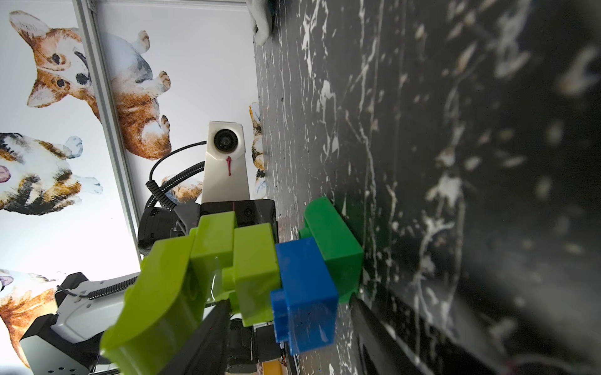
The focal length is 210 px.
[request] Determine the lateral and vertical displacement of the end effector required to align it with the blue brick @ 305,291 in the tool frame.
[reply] right: 0.5cm / up: 1.9cm
